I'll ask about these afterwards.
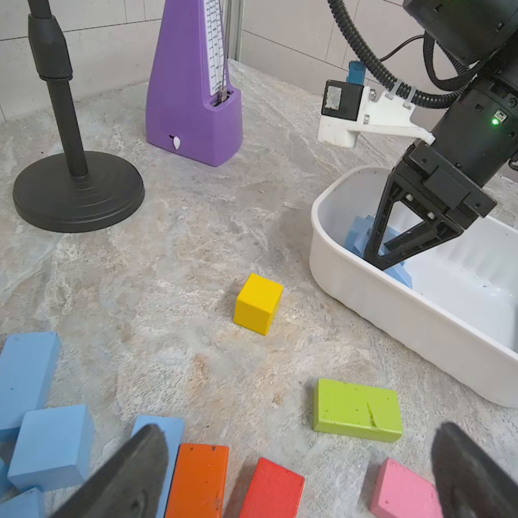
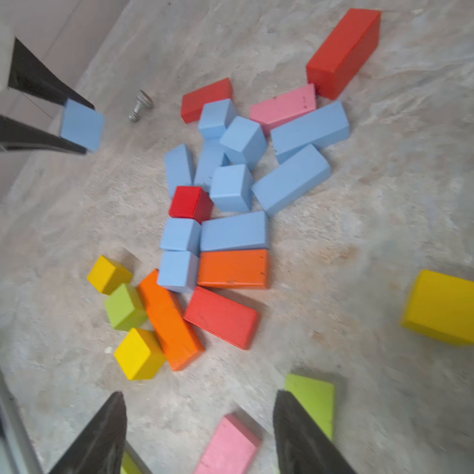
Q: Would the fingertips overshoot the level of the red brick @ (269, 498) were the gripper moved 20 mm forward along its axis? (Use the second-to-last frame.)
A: no
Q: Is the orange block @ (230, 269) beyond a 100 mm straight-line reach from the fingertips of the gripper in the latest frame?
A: yes
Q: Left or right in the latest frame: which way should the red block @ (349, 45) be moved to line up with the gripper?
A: left
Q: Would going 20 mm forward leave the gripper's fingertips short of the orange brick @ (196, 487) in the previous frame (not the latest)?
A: yes
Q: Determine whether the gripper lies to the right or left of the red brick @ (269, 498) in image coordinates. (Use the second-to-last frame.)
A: right
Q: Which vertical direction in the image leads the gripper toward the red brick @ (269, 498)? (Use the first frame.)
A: down
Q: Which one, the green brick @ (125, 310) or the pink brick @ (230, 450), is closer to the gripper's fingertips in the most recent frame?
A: the pink brick
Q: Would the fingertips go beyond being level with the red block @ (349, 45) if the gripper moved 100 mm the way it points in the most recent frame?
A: no
